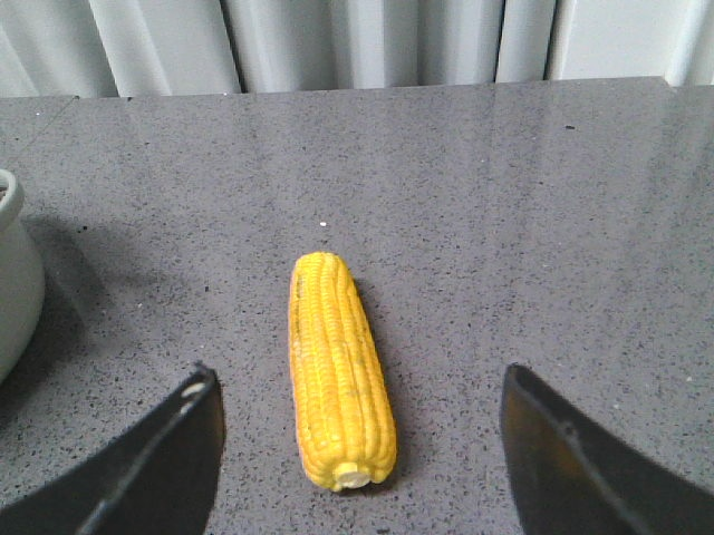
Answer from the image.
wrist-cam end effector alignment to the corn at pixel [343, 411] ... 1 cm left / 9 cm down
